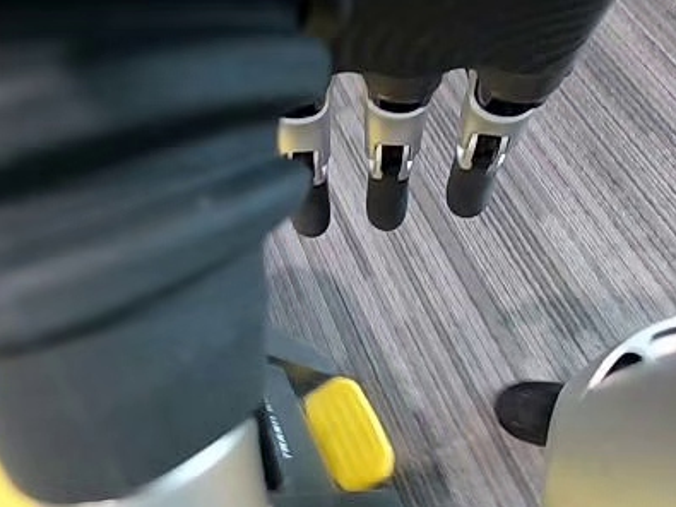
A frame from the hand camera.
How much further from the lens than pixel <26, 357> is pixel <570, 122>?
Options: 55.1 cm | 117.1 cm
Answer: 55.1 cm
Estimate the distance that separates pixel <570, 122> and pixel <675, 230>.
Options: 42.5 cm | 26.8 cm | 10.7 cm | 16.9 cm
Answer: 16.9 cm
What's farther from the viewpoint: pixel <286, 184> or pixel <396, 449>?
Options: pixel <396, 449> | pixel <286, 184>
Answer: pixel <396, 449>
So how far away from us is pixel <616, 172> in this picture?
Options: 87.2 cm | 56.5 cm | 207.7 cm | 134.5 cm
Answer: 56.5 cm
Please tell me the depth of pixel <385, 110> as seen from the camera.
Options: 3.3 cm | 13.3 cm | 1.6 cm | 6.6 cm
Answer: 13.3 cm
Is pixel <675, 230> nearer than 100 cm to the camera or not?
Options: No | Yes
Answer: Yes
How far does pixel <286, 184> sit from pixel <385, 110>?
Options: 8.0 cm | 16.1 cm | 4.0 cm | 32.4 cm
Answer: 8.0 cm
